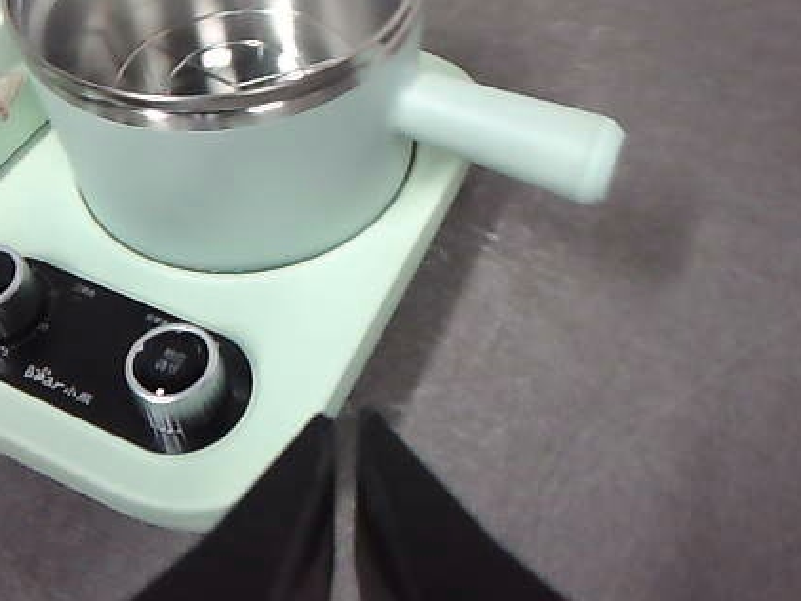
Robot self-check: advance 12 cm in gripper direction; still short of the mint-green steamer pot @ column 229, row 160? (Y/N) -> Y.
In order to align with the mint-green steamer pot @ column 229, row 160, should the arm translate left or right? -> Left.
